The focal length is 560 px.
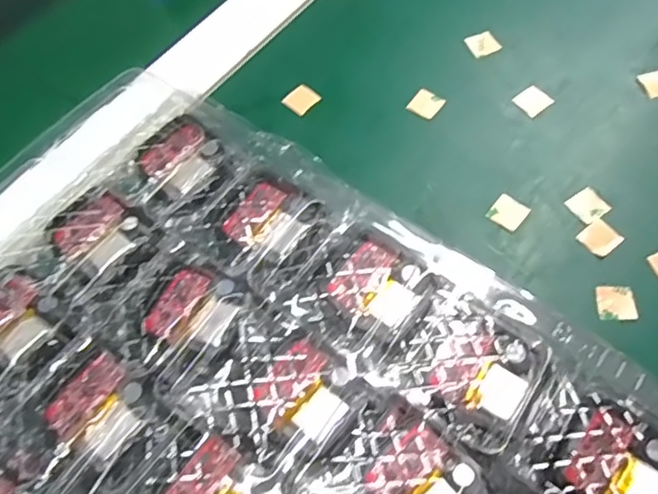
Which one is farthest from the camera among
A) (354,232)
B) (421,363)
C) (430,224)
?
(430,224)

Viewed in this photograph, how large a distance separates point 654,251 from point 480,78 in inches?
4.91

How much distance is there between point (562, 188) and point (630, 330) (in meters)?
0.073

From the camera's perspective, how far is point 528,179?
0.269 meters

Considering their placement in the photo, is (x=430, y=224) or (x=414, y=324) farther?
(x=430, y=224)

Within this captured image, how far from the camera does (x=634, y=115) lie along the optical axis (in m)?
0.281

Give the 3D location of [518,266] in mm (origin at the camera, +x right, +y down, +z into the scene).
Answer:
(86, 9, 250)

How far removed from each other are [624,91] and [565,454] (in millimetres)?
196

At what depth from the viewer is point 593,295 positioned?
0.241 m

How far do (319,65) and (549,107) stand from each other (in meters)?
0.127

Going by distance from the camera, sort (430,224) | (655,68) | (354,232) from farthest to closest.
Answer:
(655,68), (430,224), (354,232)

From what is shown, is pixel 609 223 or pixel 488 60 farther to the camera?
pixel 488 60

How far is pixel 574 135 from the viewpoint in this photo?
0.907ft

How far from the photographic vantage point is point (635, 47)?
30.0cm

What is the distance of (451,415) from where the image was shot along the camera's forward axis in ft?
0.637

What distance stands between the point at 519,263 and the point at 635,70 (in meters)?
0.135

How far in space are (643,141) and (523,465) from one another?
17.8cm

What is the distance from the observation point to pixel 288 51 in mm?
320

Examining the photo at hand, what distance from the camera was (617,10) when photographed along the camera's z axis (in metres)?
0.317

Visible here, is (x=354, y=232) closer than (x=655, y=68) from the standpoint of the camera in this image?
Yes

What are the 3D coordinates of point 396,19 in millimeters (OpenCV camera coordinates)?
(40, -134, 327)

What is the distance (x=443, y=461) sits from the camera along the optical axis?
0.616ft

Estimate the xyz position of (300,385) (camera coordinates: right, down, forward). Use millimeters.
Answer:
(-10, 48, 195)
